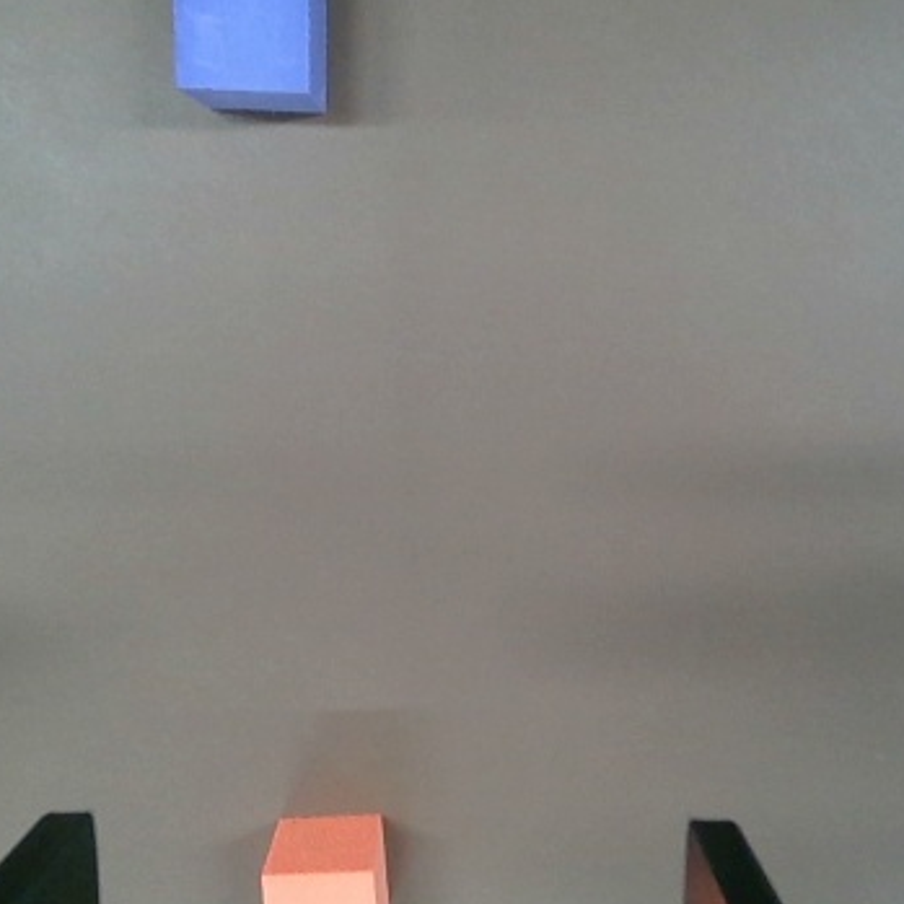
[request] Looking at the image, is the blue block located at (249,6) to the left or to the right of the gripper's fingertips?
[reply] left
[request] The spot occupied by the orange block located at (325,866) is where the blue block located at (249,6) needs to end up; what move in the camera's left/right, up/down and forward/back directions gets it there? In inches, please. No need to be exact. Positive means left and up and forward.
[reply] (-1, -16, 4)
